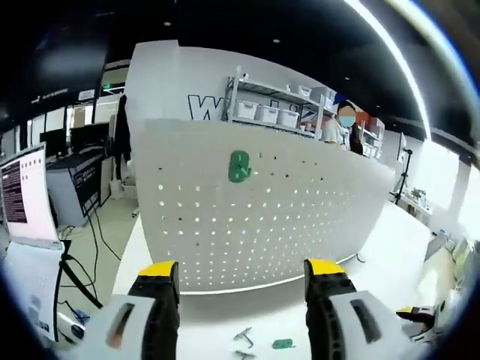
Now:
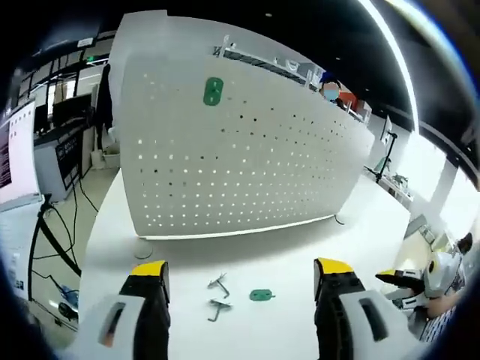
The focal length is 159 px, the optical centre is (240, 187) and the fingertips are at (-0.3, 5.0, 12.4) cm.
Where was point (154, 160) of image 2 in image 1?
[179, 221]
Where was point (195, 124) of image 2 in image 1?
[220, 195]
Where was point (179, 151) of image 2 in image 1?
[205, 214]
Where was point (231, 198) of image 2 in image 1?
[258, 252]
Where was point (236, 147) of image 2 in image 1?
[260, 207]
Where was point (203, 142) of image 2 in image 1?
[229, 209]
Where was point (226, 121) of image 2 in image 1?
[250, 189]
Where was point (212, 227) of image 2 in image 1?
[239, 280]
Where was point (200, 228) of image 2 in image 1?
[227, 281]
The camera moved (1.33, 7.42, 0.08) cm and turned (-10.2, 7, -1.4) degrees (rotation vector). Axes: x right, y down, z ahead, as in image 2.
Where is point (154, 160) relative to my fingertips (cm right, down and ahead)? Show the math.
In image 1: (179, 221)
Lens distortion: too large to triangulate
Depth by eye ≈ 22.6 cm
Right of the camera ≈ -13.8 cm
Down from the camera ≈ -4.4 cm
Offset = (right, down, depth) - fingertips = (-13.8, -4.4, 22.6) - (-0.3, 5.0, 12.4) = (-13.5, -9.4, 10.2) cm
Between the fingers? no
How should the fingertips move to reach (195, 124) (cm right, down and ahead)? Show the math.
In image 1: (220, 195)
Lens distortion: too large to triangulate
Depth by eye ≈ 21.9 cm
Right of the camera ≈ -6.8 cm
Down from the camera ≈ -9.6 cm
Offset = (right, down, depth) - fingertips = (-6.8, -9.6, 21.9) - (-0.3, 5.0, 12.4) = (-6.5, -14.6, 9.5) cm
Between the fingers? no
